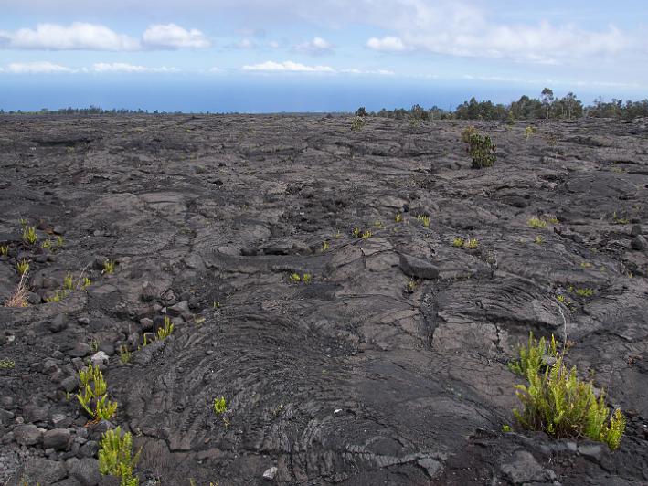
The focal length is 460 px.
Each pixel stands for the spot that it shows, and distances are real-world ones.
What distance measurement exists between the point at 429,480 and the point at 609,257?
9205 millimetres

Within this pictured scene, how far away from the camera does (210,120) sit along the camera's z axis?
136ft

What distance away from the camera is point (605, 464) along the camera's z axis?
15.3ft

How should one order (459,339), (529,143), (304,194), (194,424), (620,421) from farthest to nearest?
1. (529,143)
2. (304,194)
3. (459,339)
4. (194,424)
5. (620,421)

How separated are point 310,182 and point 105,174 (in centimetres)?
817

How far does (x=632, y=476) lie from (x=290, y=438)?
141 inches

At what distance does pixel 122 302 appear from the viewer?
911 centimetres

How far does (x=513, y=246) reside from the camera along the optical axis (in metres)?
11.4

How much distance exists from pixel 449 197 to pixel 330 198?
4.25 meters

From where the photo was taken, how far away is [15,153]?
2169cm

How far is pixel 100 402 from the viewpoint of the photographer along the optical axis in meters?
6.17

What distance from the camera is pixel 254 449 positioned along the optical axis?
539cm

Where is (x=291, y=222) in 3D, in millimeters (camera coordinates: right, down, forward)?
(-1012, -632, 14128)

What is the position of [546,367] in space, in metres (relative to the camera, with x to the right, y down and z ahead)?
(3.45, 1.94, 7.18)

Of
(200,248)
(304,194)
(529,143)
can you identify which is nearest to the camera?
(200,248)

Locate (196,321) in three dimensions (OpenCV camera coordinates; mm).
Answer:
(-2288, 1405, 8285)

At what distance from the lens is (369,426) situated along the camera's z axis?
5.55 m

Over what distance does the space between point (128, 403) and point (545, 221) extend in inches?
491

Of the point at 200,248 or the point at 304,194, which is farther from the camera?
the point at 304,194

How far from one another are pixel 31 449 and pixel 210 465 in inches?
86.8

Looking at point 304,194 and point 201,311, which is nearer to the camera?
point 201,311

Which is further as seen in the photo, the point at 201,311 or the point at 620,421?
the point at 201,311

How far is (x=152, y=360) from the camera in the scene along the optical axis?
7.30m
